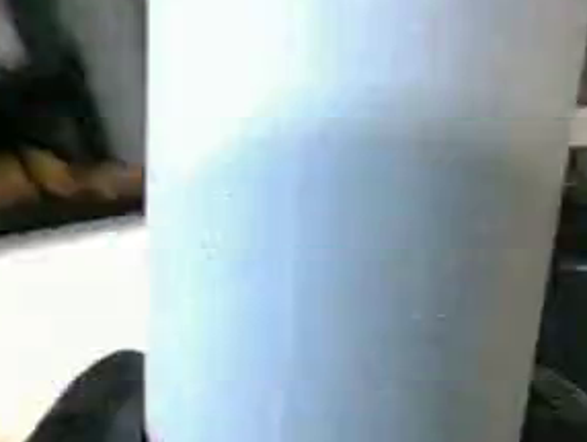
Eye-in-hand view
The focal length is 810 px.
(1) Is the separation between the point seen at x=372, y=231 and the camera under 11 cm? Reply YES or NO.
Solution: YES
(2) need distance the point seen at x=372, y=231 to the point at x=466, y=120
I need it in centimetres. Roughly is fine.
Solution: 1 cm
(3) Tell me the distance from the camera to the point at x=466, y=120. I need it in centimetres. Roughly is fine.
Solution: 7 cm
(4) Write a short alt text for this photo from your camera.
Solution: A blurry close-up of a pale, smooth, upright object with a soft shadow across it.
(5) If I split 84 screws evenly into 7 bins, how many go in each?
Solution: 12 screws
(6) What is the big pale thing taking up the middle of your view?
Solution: It's a smooth, whitish upright object with straight sides, but it's too close and blurry for me to say exactly what it is.
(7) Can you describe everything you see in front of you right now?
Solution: A smooth, whitish-blue object fills most of my view, with a soft shadow falling over its lower part. Behind it on the left there is a bright white surface with something orange-brown and dark shapes beyond it. The right edge shows more dark, blurry shapes, and the whole picture is out of focus.
